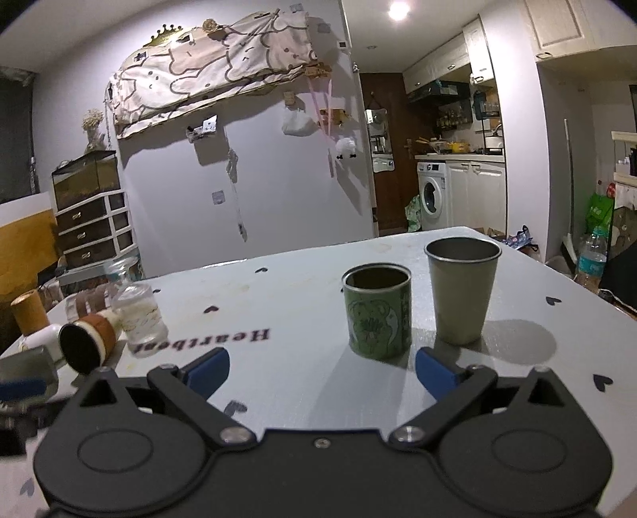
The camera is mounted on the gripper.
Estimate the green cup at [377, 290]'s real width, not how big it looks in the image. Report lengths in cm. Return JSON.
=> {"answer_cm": 6.6}
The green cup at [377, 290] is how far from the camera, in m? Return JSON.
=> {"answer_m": 0.272}
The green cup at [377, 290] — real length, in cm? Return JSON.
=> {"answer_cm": 10.5}
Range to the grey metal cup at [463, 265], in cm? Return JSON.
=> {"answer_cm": 24.8}
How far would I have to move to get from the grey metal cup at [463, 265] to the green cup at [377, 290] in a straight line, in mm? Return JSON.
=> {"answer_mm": 84}
